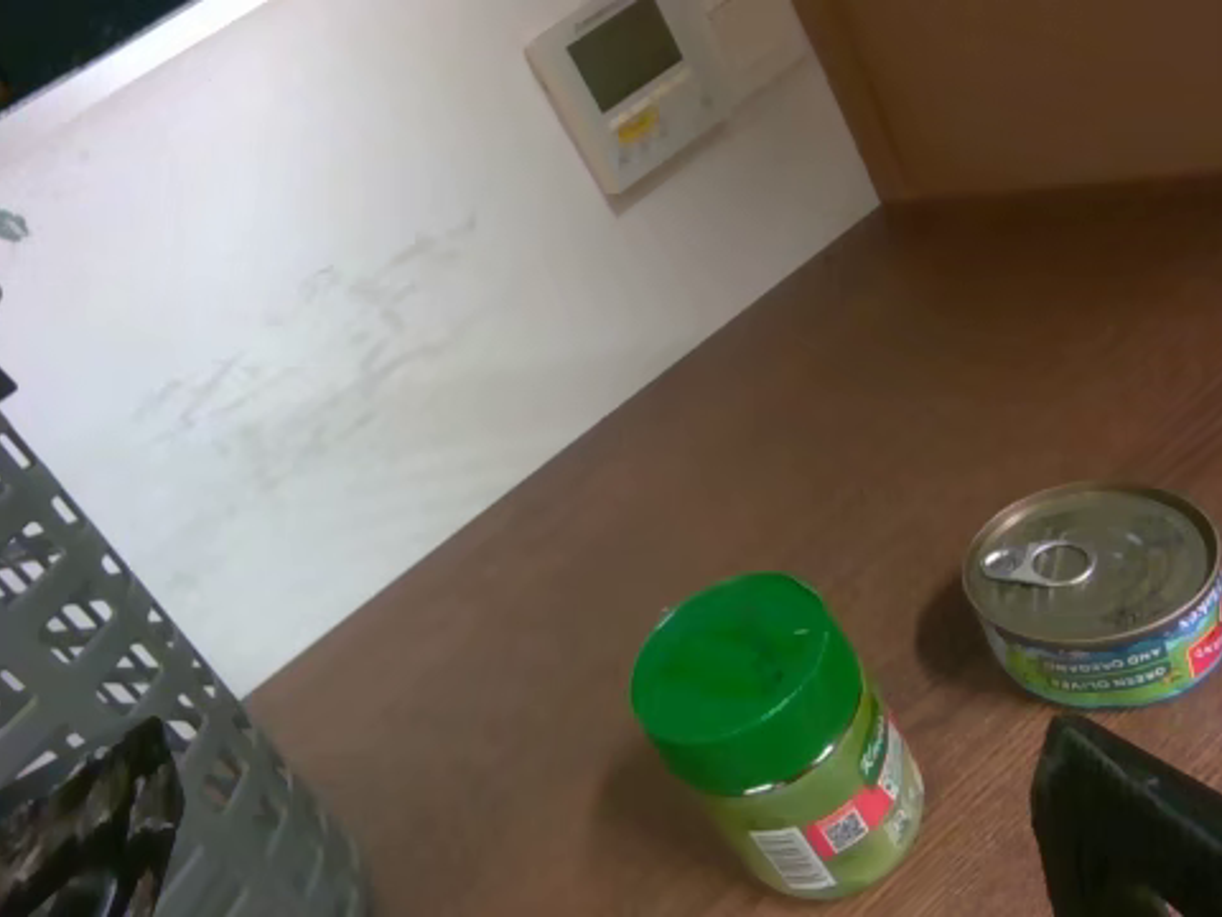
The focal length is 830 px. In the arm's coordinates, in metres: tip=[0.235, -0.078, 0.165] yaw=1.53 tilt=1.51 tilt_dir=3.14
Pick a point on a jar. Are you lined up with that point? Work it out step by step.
Jar: pixel (767, 724)
Where the gripper would land if lowered vertically: below the image
Error right in the image ~ -0.012 m
Error up in the image ~ 0.095 m
Image right, in the arm's axes = (cos(yaw), sin(yaw)) = (cos(1.53), sin(1.53)) = (0.041, 0.999)
Image up, in the arm's axes = (-sin(yaw), cos(yaw)) = (-0.999, 0.041)
Move = error right * image right + error up * image up = -0.012 * (0.041, 0.999) + 0.095 * (-0.999, 0.041) = (-0.095, -0.008) m
Goal = tip + move = (0.235, -0.078) + (-0.095, -0.008) = (0.140, -0.086) m
Distance to move = sqrt((-0.095)**2 + (-0.008)**2) = 0.095 m
Lined up (within 0.02 m)? 0.095 >= 0.02, so no
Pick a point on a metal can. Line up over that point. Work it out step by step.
Metal can: pixel (1095, 561)
Where the gripper would land if lowered vertically: below the image
Error right in the image ~ 0.095 m
Error up in the image ~ 0.157 m
Image right, in the arm's axes = (cos(yaw), sin(yaw)) = (cos(1.53), sin(1.53)) = (0.041, 0.999)
Image up, in the arm's axes = (-sin(yaw), cos(yaw)) = (-0.999, 0.041)
Move = error right * image right + error up * image up = 0.095 * (0.041, 0.999) + 0.157 * (-0.999, 0.041) = (-0.153, 0.101) m
Goal = tip + move = (0.235, -0.078) + (-0.153, 0.101) = (0.082, 0.023) m
Distance to move = sqrt((-0.153)**2 + 0.101**2) = 0.183 m
Lined up already (within 0.02 m)? 0.183 >= 0.02, so no
